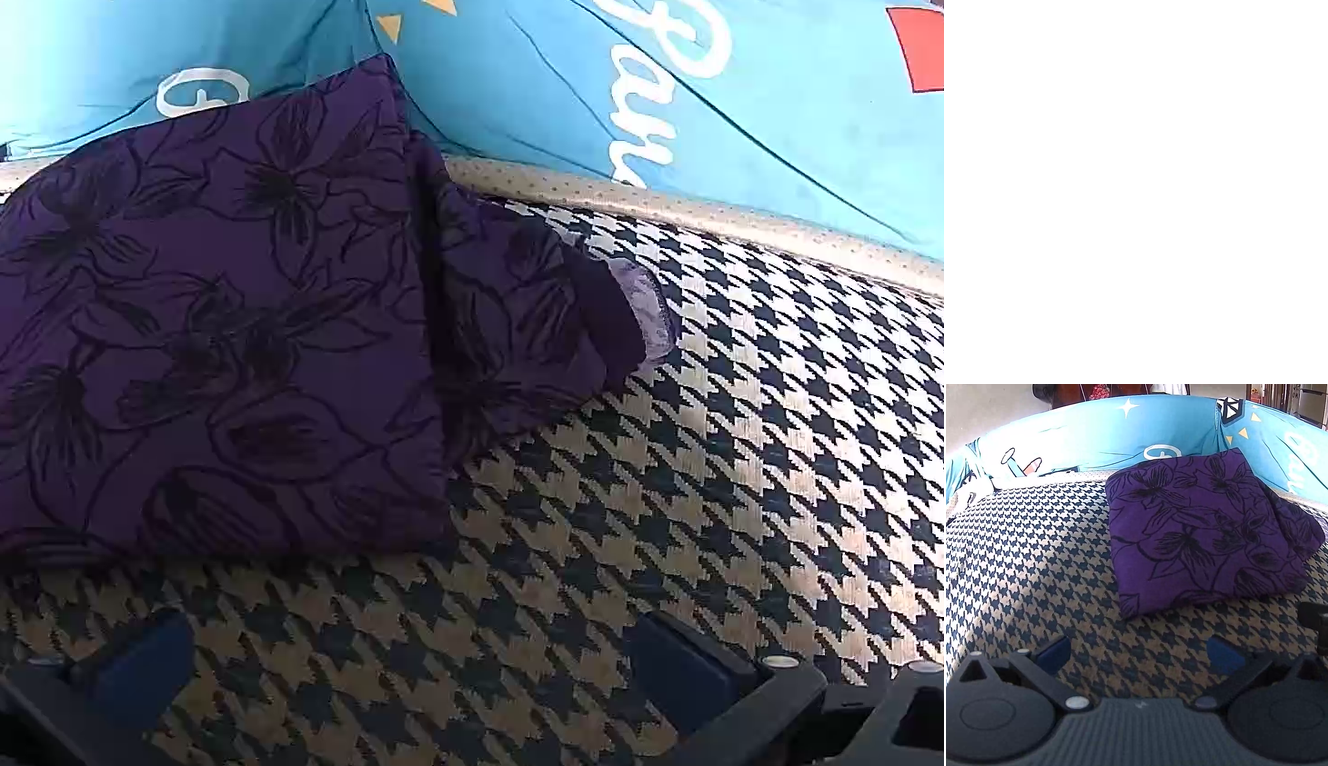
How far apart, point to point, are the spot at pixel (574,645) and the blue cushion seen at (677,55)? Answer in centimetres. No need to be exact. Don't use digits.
Thirty-two centimetres
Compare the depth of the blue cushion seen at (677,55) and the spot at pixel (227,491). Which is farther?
The blue cushion seen at (677,55)
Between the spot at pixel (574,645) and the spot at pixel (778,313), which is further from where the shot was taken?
The spot at pixel (778,313)
